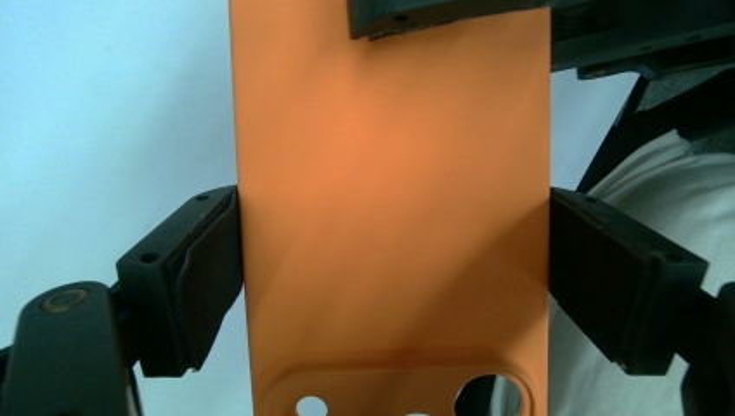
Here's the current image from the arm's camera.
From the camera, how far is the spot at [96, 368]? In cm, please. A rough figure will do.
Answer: The depth is 5 cm.
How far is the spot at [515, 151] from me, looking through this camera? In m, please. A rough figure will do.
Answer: Somewhere near 0.08 m.
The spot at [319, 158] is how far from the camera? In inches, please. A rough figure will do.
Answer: Close to 3 in.
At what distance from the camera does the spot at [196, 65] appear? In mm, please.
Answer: Its depth is about 195 mm.
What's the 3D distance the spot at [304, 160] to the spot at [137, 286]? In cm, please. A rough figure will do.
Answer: roughly 4 cm
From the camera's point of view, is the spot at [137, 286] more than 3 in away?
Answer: no
